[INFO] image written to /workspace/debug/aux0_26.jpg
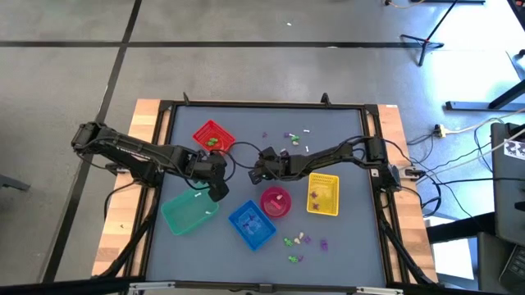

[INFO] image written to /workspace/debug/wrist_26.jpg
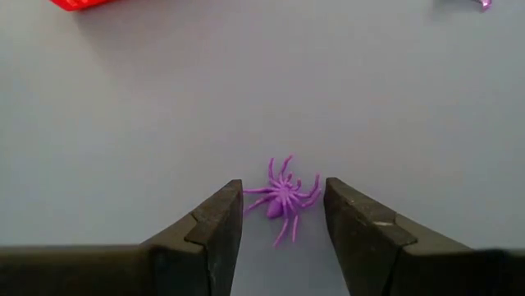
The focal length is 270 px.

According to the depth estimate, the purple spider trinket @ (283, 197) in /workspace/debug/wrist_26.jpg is eleven centimetres from the camera.
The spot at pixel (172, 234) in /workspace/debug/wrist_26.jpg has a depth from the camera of six centimetres.
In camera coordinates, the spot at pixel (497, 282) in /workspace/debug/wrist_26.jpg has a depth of four centimetres.
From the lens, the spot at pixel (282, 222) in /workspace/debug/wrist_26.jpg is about eleven centimetres away.
